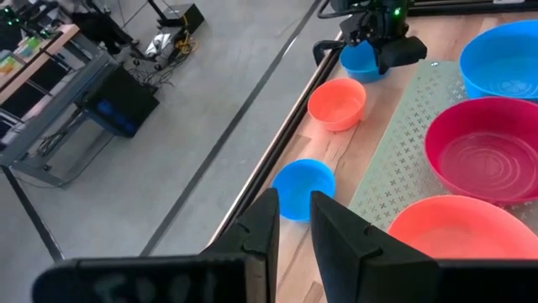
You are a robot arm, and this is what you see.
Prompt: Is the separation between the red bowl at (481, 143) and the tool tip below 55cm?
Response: Yep.

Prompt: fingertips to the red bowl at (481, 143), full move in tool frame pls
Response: 22.4cm to the right, 3.6cm down and 19.2cm forward.

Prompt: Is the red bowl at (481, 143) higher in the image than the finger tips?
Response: Yep.

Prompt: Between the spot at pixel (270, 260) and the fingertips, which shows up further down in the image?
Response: The spot at pixel (270, 260).

